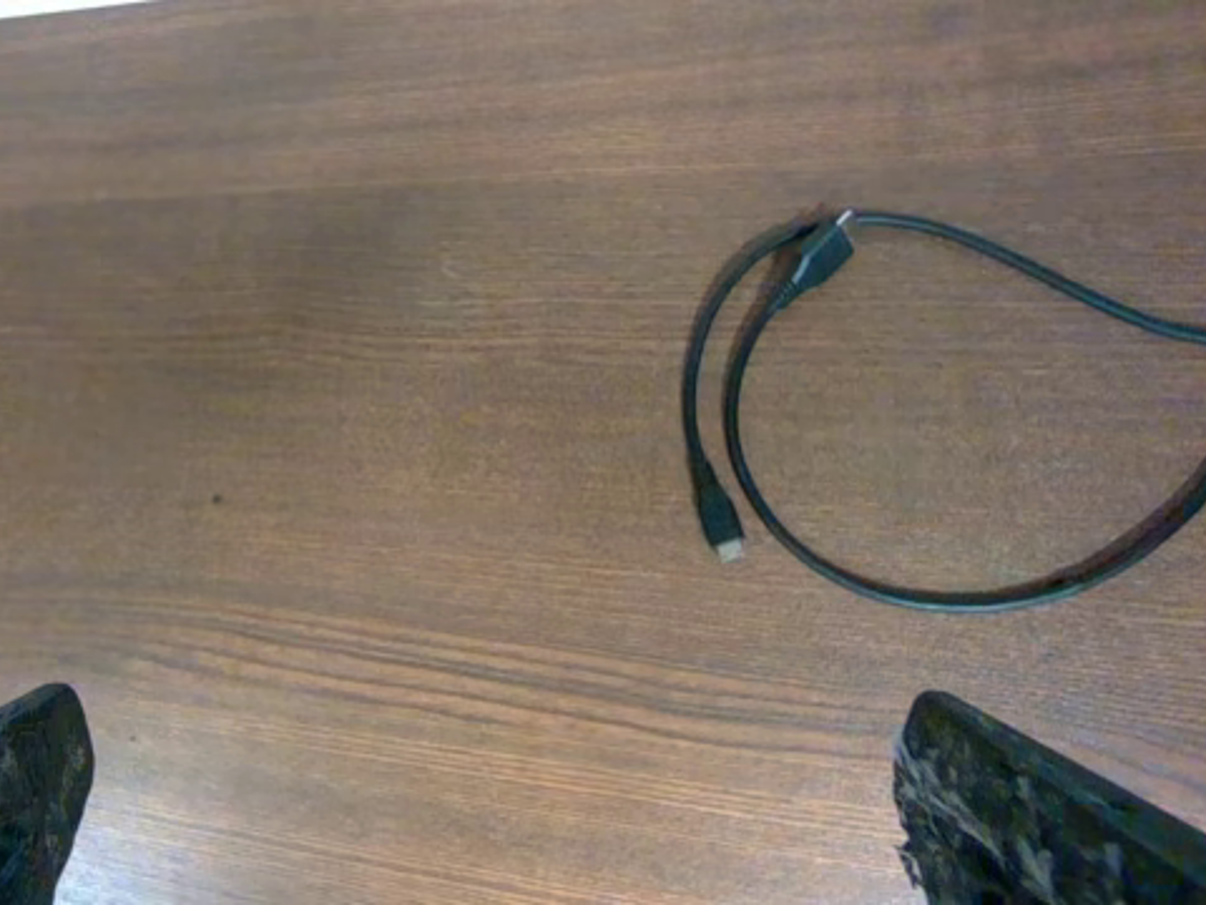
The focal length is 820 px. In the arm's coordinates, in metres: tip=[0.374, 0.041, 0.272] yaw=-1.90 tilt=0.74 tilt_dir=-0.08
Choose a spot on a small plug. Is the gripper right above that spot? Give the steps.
Small plug: at (724, 539)
Going straight down, the gripper lands at: (635, 703)
Error right in the picture: about 0.042 m
Error up in the picture: about 0.071 m
Picture right, in the arm's axes = (cos(yaw), sin(yaw)) = (cos(-1.90), sin(-1.90)) = (-0.323, -0.946)
Picture up, in the arm's axes = (-sin(yaw), cos(yaw)) = (0.946, -0.323)
Move = error right * picture right + error up * picture up = 0.042 * (-0.323, -0.946) + 0.071 * (0.946, -0.323) = (0.054, -0.063) m
New position = tip + move = (0.374, 0.041) + (0.054, -0.063) = (0.428, -0.022) m
Distance to move = sqrt(0.054^2 + (-0.063)^2) = 0.083 m
Lined up (within 0.02 m)? 0.083 >= 0.02, so no
